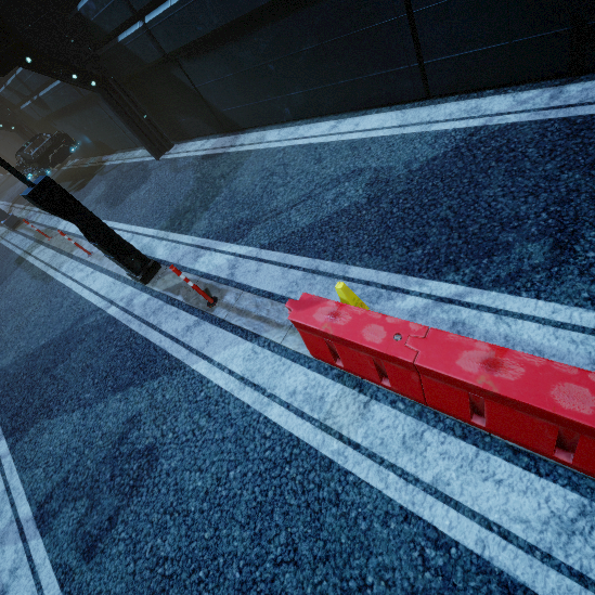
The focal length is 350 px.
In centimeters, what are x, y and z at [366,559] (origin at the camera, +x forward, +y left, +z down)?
(288, -56, 212)

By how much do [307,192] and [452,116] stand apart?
263 cm

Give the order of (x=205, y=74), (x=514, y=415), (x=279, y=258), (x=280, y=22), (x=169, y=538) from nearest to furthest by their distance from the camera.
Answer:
(x=514, y=415)
(x=169, y=538)
(x=279, y=258)
(x=280, y=22)
(x=205, y=74)

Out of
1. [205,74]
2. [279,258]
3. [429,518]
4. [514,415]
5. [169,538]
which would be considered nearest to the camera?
[514,415]

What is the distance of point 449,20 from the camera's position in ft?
16.1

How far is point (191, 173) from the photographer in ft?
31.2

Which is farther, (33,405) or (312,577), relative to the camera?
(33,405)

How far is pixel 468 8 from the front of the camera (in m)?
4.68

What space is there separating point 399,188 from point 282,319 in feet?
8.64

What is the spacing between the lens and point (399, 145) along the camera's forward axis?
18.9ft

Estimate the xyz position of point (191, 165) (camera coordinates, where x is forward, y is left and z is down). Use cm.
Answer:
(988, 307, -382)

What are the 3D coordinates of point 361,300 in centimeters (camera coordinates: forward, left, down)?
(410, -75, 3)

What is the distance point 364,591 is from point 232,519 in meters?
1.44

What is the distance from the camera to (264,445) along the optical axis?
12.7 feet

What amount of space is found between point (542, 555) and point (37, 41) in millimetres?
13221

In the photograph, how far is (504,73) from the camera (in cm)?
513

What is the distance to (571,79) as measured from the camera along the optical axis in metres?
4.74

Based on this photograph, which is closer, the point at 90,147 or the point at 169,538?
the point at 169,538

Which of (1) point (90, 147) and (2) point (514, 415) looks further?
(1) point (90, 147)

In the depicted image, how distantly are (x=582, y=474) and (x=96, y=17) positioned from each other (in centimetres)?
1224

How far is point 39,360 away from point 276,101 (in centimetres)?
783

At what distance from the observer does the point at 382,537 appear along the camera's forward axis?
291 centimetres

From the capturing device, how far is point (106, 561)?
4002 mm
